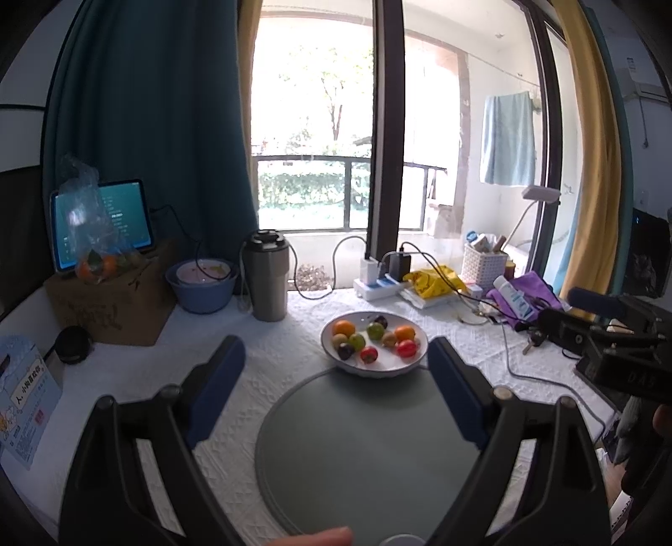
Input: Now find how far the cardboard box @ (114, 307) is from the round grey mat @ (366, 454). I need it in centimeters. Leave out the unit.
Output: 44.5
Input: What's the span of the steel tumbler @ (270, 279) along its longest direction? I need it in centimeters. Leave out the unit.
Output: 17.9
Input: Roughly how far is the blue basin @ (203, 289) from the steel tumbler @ (270, 279) in the actual scene? I need it in centimeters. Leave out the unit.
Output: 13.4
